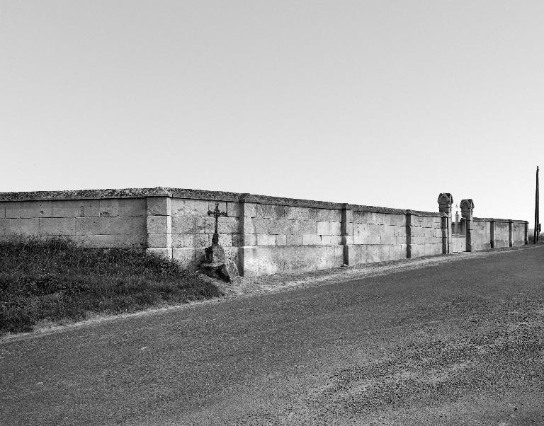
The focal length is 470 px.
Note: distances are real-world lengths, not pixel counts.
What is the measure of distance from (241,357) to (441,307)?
4091 millimetres

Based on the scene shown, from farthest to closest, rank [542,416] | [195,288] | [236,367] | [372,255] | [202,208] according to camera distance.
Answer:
[372,255]
[202,208]
[195,288]
[236,367]
[542,416]

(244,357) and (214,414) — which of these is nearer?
(214,414)

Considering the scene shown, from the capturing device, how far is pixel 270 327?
650 cm

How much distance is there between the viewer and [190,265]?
468 inches

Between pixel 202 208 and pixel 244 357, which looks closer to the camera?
pixel 244 357

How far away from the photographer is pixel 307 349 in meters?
5.36

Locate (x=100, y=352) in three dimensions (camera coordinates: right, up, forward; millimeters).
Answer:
(-1987, -1625, 5477)

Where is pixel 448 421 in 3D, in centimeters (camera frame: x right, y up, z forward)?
(130, -154, 347)

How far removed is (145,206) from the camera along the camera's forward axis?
11.5 metres

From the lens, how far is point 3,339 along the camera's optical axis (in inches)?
254

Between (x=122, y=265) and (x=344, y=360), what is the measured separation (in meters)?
6.91

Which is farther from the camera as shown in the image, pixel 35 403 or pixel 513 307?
pixel 513 307

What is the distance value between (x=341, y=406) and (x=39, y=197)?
34.1ft

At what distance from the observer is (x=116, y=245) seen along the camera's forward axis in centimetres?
1158

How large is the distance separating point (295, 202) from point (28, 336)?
9.32m

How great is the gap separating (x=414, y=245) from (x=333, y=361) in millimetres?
17835

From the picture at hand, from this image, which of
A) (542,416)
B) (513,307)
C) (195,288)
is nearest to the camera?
(542,416)

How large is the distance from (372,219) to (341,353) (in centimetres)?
1399

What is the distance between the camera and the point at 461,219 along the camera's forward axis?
2919 centimetres

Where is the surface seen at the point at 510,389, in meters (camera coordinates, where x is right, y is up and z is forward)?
(2.05, -1.52, 4.06)

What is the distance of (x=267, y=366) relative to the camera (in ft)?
15.7

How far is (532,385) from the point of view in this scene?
163 inches
